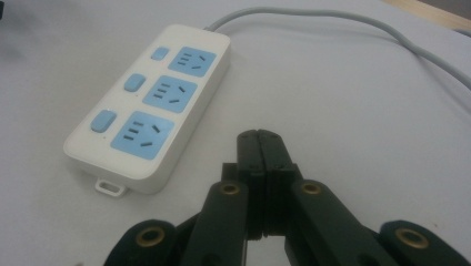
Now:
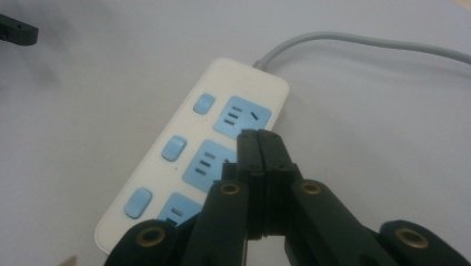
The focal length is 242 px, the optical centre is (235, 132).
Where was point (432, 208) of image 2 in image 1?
[355, 120]
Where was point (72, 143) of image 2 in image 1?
[40, 101]
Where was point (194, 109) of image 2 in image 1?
[152, 57]
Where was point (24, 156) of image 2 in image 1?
out of view
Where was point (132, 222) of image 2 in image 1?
[98, 135]
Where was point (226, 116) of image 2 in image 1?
[178, 60]
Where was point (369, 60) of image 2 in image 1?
[298, 28]
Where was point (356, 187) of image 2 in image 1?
[294, 112]
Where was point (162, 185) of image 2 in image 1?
[125, 107]
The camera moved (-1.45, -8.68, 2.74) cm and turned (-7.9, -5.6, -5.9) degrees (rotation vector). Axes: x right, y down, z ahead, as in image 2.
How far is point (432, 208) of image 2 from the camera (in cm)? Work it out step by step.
Same point in image 1: (355, 120)
Lens distortion: small
With the camera's turn undone = (355, 120) rotated by (7.9, 5.6, 5.9) degrees = (390, 99)
Disparity in y = 99 - 208 = -109 px
Pixels from centre = 99 - 132 = -33 px
Depth = (focal length * move down - pixels from centre * move ahead) / disparity = (242 * (-8.68) - (-33) * 2.74) / (-109) = (-2100.56 - (-90.42)) / (-109) = -2010.14 / (-109) = 18.4 cm
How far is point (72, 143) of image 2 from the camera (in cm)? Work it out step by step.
Same point in image 1: (40, 101)
Lens distortion: small
With the camera's turn undone = (40, 101) rotated by (7.9, 5.6, 5.9) degrees = (76, 51)
Disparity in y = 51 - 143 = -92 px
Pixels from centre = 51 - 132 = -81 px
Depth = (focal length * move down - pixels from centre * move ahead) / disparity = (242 * (-8.68) - (-81) * 2.74) / (-92) = (-2100.56 - (-221.94)) / (-92) = -1878.62 / (-92) = 20.4 cm
